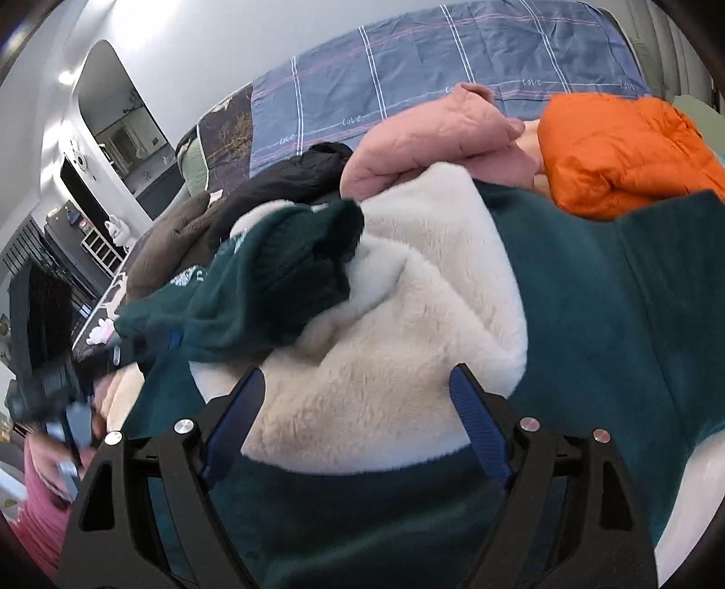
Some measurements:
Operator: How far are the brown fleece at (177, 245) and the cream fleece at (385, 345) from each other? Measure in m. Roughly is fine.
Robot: ~0.43 m.
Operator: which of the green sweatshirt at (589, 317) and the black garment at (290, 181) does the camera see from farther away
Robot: The black garment.
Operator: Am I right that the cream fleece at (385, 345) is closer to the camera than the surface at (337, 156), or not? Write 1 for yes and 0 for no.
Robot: 1
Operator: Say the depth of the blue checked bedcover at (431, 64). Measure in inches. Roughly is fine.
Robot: ~25 in.
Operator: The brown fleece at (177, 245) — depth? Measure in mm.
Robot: ~391 mm.
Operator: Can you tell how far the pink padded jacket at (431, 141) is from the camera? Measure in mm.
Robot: ~234 mm.
